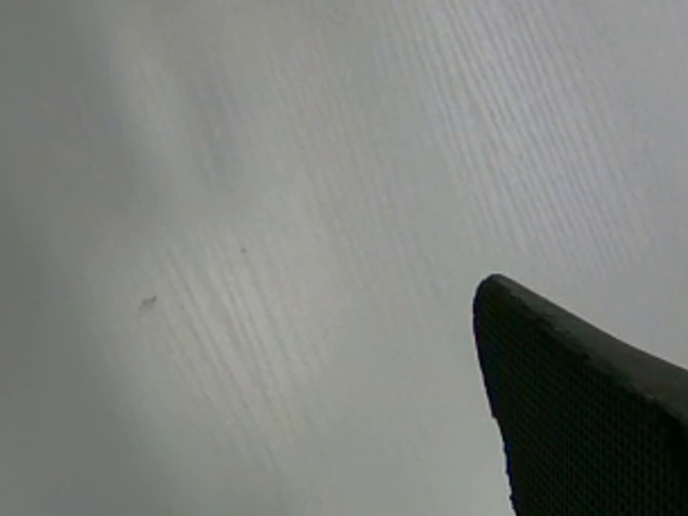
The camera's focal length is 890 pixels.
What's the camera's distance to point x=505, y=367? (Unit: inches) ~5.5 inches
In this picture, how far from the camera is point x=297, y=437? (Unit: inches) ~12.9 inches
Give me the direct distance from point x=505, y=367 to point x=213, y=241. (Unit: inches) ~7.0 inches
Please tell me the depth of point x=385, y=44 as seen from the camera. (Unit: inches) ~12.1 inches
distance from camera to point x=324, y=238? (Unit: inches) ~12.4 inches
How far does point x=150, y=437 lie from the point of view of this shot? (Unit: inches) ~12.3 inches
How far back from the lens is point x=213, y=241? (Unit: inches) ~12.0 inches
